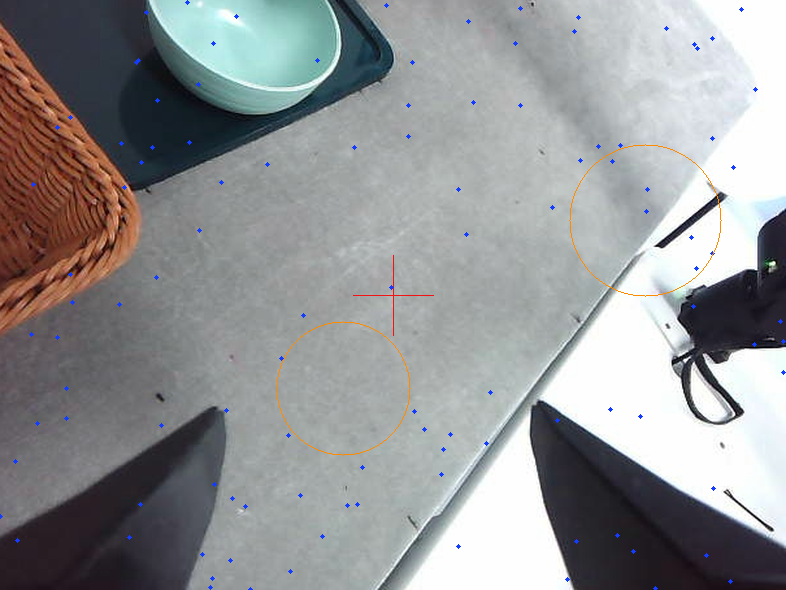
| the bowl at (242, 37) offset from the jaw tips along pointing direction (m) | 0.35 |
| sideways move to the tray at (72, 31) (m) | 0.19 to the left |
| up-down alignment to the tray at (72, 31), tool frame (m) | 0.09 up |
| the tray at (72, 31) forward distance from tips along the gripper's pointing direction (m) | 0.29 |
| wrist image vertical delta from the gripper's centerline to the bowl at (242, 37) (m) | 0.08 up |
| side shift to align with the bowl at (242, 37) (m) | 0.10 to the left |
